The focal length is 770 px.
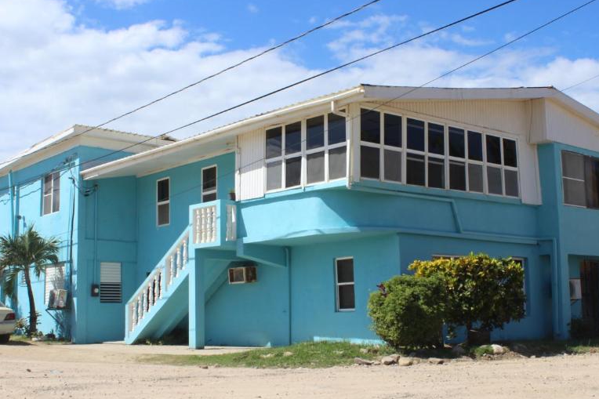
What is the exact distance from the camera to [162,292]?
2013 cm

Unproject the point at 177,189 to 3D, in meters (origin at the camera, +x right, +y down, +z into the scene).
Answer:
(-3.57, -0.30, 22.53)

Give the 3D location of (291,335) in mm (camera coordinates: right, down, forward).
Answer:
(-199, 3295, 18605)

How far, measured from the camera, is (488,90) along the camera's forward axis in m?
18.5

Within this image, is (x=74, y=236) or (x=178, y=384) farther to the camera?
(x=74, y=236)

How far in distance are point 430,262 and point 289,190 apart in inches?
145

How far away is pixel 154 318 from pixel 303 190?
620 centimetres

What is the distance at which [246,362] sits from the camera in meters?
15.3

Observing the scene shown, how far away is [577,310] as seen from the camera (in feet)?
67.5

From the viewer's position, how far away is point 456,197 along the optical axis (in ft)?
60.0

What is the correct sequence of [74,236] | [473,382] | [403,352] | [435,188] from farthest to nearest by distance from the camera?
[74,236]
[435,188]
[403,352]
[473,382]

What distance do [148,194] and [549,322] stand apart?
12.3 m

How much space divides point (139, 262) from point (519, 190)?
459 inches

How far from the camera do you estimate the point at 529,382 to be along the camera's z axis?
1085 cm

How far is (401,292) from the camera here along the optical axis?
14577mm

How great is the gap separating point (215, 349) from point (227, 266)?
7.64ft

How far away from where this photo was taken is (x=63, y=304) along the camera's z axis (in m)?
23.0

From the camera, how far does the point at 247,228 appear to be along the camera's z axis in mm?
18378

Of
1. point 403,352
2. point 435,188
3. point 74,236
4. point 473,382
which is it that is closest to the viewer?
point 473,382

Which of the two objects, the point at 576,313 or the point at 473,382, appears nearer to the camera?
the point at 473,382

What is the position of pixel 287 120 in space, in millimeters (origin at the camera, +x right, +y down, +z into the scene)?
(-276, -1809, 17565)

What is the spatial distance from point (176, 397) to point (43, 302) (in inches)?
619

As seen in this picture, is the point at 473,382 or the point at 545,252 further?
the point at 545,252
